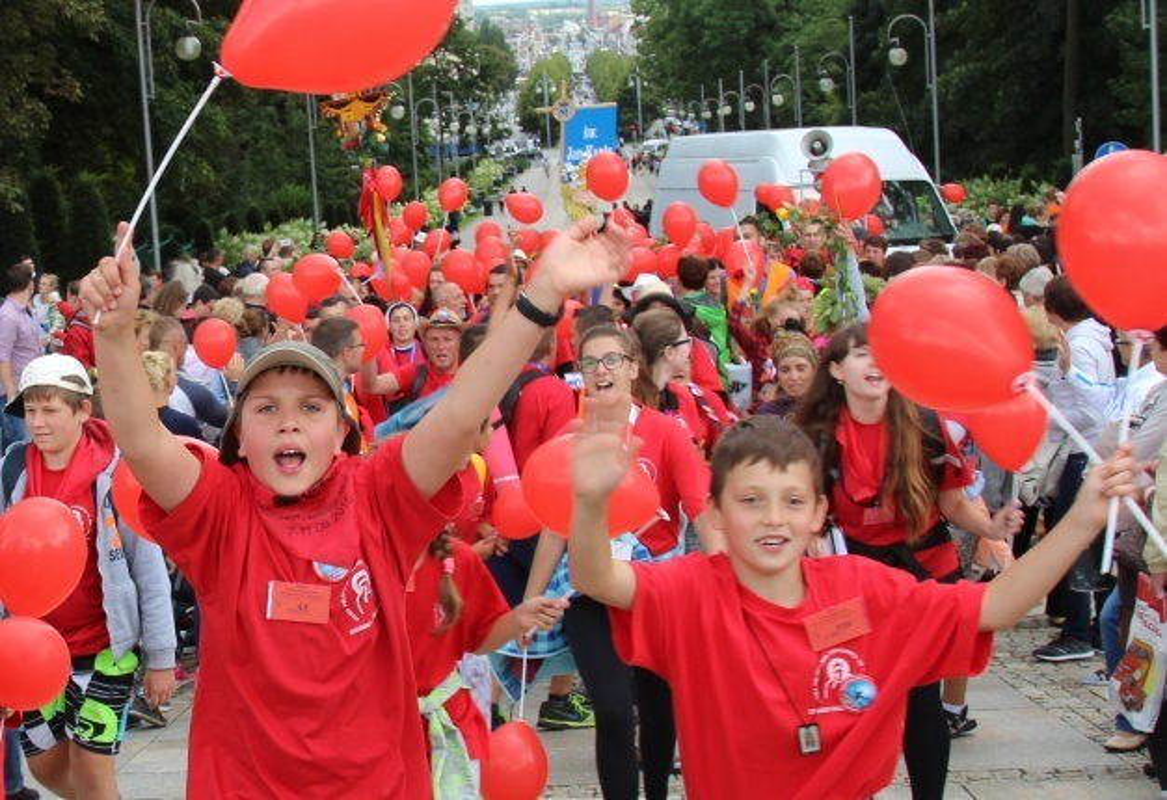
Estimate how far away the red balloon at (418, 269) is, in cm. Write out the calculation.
Endpoints: (416, 250), (416, 288)
True size ~ 34.4 cm
Size in the image = 288 - 250 = 38 px
Focal length ~ 1700 px
Distance = focal length * true size / size in the image = 1700 * 34.4 / 38 = 1538.9 cm
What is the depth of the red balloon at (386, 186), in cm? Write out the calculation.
Endpoints: (388, 164), (388, 202)
True size ~ 37.2 cm
Size in the image = 202 - 164 = 38 px
Distance = focal length * true size / size in the image = 1700 * 37.2 / 38 = 1664.2 cm
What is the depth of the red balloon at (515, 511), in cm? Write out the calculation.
Endpoints: (506, 486), (531, 537)
True size ~ 18.9 cm
Size in the image = sqrt((531 - 506)**2 + (537 - 486)**2) = 57 px
Distance = focal length * true size / size in the image = 1700 * 18.9 / 57 = 563.7 cm
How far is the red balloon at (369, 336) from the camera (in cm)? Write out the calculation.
Endpoints: (356, 305), (376, 357)
True size ~ 30.7 cm
Size in the image = sqrt((376 - 356)**2 + (357 - 305)**2) = 56 px
Distance = focal length * true size / size in the image = 1700 * 30.7 / 56 = 932.0 cm
